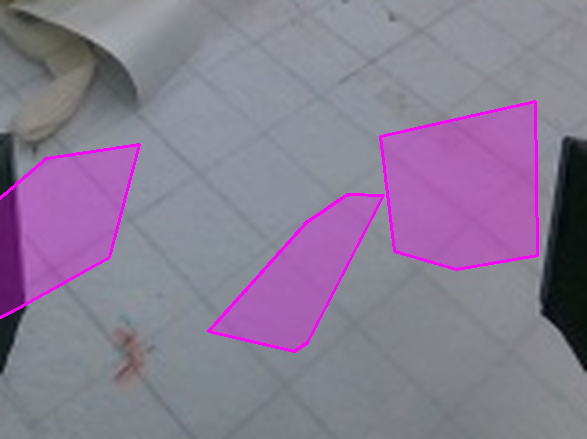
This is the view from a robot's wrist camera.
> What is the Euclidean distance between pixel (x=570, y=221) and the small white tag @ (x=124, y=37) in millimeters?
114 mm
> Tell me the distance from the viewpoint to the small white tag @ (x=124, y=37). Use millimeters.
178 mm
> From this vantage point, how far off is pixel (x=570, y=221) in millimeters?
103 mm
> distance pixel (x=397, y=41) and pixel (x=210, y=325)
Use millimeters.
99 mm
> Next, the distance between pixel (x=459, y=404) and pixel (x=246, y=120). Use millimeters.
79 mm
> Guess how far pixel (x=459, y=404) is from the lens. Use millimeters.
155 mm
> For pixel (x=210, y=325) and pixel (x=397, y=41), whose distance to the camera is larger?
pixel (x=397, y=41)
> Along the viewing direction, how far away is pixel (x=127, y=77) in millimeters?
189 mm
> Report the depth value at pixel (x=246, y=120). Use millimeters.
187 mm
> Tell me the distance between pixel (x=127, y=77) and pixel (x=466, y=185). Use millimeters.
85 mm
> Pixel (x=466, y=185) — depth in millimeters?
186 mm
